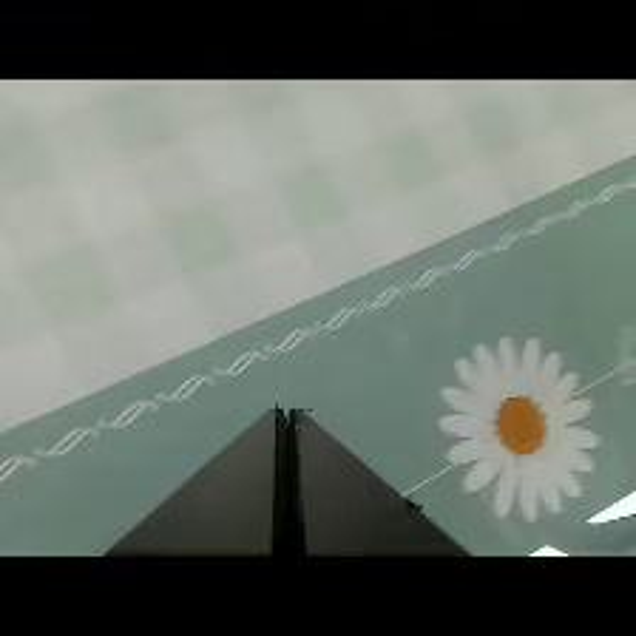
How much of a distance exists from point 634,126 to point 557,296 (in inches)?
6.42

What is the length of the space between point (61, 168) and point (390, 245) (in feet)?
0.668

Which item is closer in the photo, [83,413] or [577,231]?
[83,413]

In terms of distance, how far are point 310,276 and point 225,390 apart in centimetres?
8.8

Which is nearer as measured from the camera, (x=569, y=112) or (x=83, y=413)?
(x=83, y=413)

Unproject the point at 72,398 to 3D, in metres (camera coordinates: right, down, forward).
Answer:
(-0.117, 0.037, 0.358)

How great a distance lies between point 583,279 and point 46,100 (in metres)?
0.374

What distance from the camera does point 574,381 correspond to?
0.472 m

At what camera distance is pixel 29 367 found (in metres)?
0.353

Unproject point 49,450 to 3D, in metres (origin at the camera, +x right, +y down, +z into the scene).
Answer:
(-0.127, 0.062, 0.350)

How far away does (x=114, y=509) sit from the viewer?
357 mm

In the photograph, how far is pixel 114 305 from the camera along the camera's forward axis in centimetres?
37.3

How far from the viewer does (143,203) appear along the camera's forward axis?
387 mm

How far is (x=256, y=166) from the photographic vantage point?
416 mm

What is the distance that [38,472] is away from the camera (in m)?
0.347

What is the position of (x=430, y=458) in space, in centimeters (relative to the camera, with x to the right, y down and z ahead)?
(8.3, 8.1, 42.4)

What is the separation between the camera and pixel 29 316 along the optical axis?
357mm

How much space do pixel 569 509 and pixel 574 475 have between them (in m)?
0.023

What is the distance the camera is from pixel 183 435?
0.375 metres

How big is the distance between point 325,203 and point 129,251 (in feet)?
0.415
